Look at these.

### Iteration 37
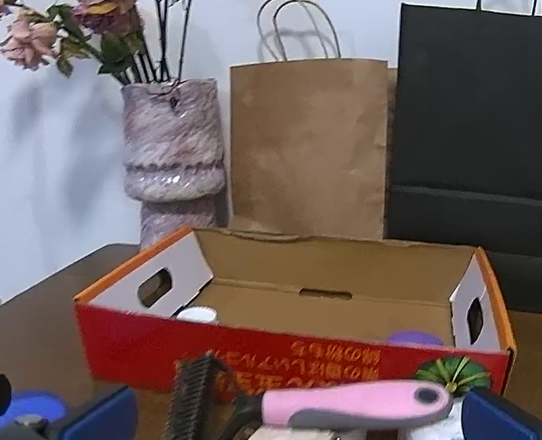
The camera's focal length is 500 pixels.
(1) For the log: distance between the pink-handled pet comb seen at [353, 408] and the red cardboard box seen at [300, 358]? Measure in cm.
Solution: 6.6 cm
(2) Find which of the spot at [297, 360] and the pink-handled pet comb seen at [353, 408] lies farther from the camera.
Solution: the spot at [297, 360]
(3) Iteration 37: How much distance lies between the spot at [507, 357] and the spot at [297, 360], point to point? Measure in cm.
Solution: 13.9 cm

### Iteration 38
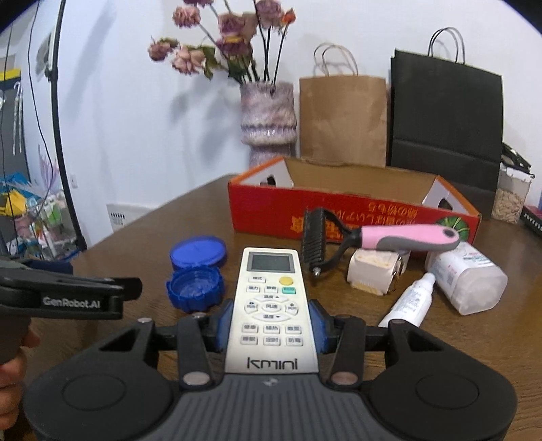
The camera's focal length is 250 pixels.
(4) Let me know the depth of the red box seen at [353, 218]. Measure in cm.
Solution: 28.2 cm
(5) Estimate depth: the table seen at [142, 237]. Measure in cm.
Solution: 35.5 cm
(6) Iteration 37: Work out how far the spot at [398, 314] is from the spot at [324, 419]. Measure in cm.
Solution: 25.3 cm

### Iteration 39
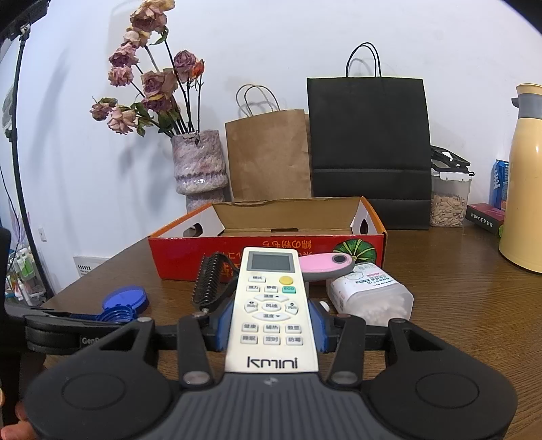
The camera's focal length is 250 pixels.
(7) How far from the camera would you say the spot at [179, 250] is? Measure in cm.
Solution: 33.5 cm
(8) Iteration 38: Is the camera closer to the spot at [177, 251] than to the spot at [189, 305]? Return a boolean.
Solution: false
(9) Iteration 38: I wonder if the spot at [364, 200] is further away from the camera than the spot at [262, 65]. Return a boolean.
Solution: false
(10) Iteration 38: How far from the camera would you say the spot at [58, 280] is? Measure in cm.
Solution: 10.5 cm
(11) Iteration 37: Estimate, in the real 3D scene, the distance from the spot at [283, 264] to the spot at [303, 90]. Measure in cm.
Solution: 21.0 cm
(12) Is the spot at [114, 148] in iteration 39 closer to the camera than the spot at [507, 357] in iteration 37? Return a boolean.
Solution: false
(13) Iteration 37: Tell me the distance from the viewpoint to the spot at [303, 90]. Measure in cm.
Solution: 58.4 cm
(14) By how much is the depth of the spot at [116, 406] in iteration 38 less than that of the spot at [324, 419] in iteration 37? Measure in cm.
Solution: 23.0 cm
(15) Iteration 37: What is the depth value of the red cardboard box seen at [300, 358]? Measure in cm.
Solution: 32.3 cm
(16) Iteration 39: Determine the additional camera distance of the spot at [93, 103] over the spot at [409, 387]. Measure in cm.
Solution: 62.6 cm
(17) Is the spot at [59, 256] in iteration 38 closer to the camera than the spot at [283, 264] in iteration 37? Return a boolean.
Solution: false
